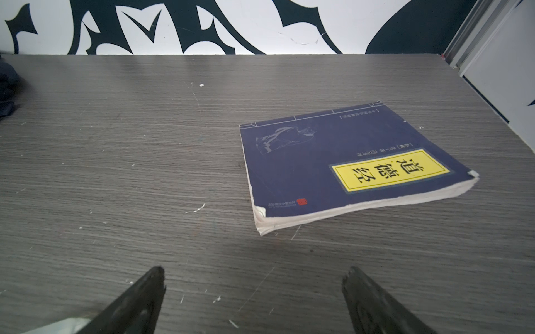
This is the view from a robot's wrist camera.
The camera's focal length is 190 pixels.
Query: I'm aiming for the navy book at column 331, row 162: left or right from here?
Result: The navy book? right.
Query: Up or down, in the image from the gripper's camera, to point the fingers at the navy book?
Result: Needs to go up.
Query: How far forward, along the gripper's axis, is the navy book from the tips of the jaws?
Result: 0.100 metres more.
